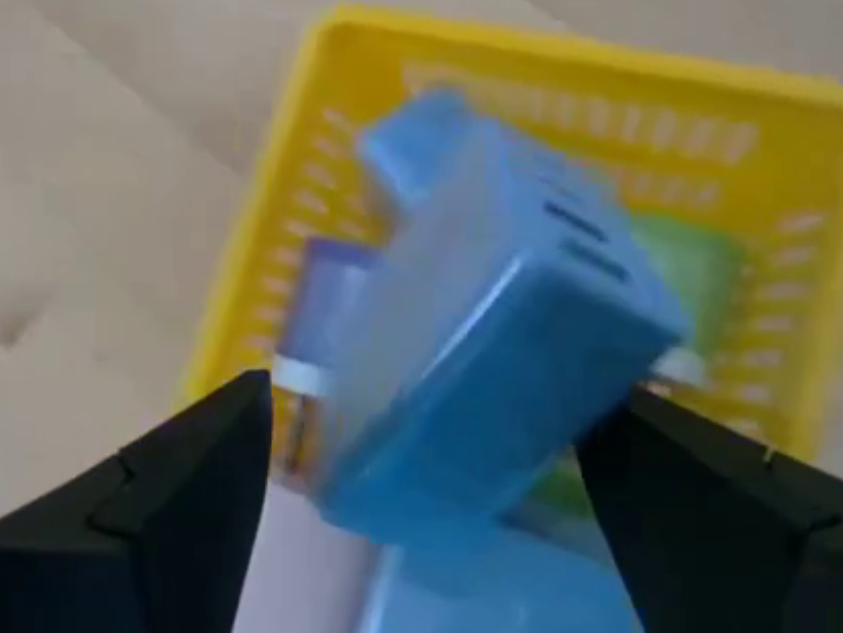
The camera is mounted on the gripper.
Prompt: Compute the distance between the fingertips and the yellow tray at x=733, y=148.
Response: 8 cm.

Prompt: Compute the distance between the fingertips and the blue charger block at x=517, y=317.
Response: 4 cm.

